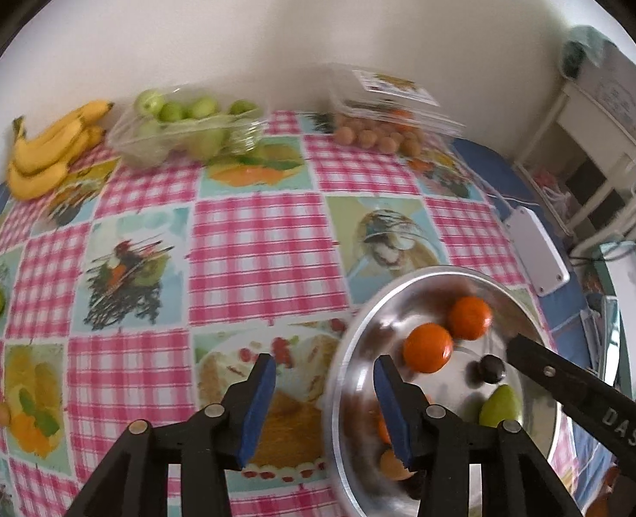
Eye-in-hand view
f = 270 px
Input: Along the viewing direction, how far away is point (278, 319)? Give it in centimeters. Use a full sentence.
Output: Point (278, 319) appears at a camera distance of 18.8cm.
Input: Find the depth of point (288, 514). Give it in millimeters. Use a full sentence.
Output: In camera coordinates, point (288, 514) has a depth of 112mm.
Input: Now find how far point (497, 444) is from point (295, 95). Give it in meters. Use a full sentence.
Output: Measured point to point, point (295, 95) and point (497, 444) are 0.434m apart.
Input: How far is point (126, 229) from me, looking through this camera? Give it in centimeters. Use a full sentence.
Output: In this image, the depth of point (126, 229) is roughly 20.7cm.
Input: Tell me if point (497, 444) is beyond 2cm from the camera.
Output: yes
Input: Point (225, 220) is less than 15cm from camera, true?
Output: no
